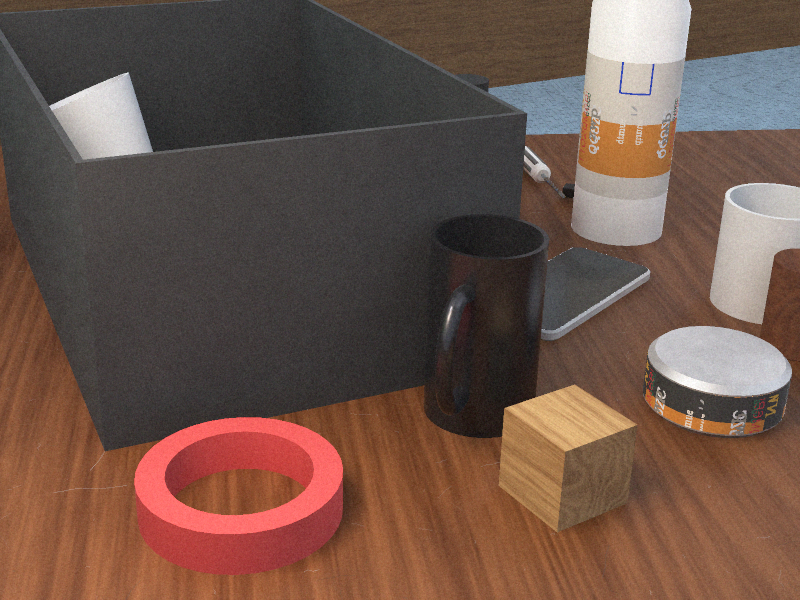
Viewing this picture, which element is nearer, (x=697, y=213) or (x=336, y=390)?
(x=336, y=390)

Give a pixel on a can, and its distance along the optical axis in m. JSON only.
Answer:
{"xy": [716, 381], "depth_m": 0.666}

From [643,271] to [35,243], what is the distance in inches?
17.57

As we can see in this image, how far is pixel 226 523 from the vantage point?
1.807 ft

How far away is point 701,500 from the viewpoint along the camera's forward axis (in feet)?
2.030

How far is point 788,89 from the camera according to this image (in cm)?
463.5

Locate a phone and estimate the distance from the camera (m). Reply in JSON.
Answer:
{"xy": [584, 288], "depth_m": 0.843}

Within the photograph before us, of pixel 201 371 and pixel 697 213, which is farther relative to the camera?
pixel 697 213

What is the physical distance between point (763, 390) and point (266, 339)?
11.33 inches

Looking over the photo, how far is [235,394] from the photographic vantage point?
2.193 ft

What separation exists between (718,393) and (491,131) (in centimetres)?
20.0

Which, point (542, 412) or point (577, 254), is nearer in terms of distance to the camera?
point (542, 412)

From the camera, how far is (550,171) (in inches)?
42.03

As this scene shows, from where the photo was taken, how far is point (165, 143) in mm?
983

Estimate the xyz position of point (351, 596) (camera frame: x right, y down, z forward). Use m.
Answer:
(-0.023, 0.140, 0.542)

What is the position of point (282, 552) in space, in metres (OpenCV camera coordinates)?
(-0.057, 0.122, 0.556)

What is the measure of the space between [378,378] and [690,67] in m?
4.525

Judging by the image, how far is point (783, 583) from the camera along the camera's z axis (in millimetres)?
558

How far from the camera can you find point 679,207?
1024 millimetres
